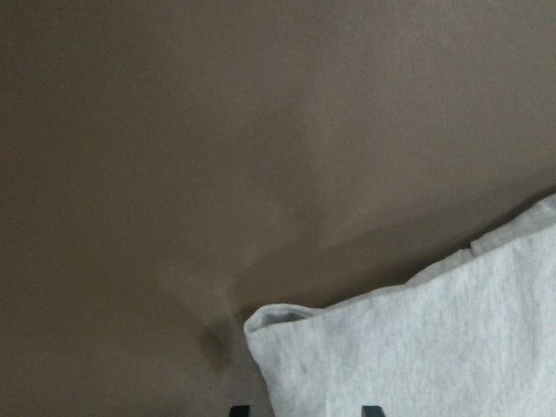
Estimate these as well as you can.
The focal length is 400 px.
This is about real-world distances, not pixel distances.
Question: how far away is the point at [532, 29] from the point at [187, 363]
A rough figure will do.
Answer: About 21cm.

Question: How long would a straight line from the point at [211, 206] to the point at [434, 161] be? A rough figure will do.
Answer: About 10cm.

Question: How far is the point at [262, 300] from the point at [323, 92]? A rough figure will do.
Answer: About 9cm.

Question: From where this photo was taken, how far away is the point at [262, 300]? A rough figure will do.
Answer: About 17cm.

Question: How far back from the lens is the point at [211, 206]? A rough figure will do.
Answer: About 15cm.

